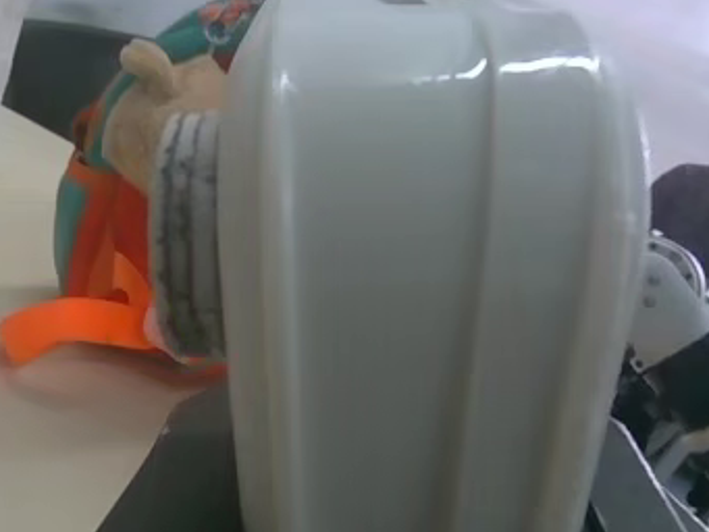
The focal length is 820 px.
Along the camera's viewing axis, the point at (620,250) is 5.6 centimeters out.
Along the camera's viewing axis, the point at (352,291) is 5.5 centimeters out.
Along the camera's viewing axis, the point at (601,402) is 5.7 centimeters out.
